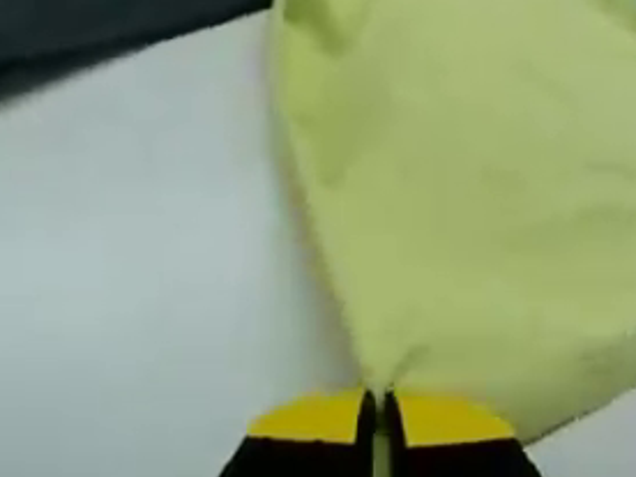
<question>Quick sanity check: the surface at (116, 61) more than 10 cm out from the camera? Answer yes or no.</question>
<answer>yes</answer>
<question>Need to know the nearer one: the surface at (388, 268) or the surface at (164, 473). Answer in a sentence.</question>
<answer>The surface at (164, 473) is nearer the lens.</answer>
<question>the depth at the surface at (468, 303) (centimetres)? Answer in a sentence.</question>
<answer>The camera is 16.1 cm from the surface at (468, 303).</answer>
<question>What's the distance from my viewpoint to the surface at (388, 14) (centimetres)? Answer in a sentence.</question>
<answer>The depth is 22.5 cm.</answer>
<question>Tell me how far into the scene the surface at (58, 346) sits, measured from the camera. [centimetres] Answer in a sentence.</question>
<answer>It's roughly 13.8 cm from the lens.</answer>
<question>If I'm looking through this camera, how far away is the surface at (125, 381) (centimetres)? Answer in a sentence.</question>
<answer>I'd estimate 13.9 cm.</answer>
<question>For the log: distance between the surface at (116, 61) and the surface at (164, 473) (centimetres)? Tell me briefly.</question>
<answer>Close to 15.9 cm.</answer>
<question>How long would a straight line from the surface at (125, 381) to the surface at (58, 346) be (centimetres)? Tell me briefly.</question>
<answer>Somewhere around 2.5 cm.</answer>
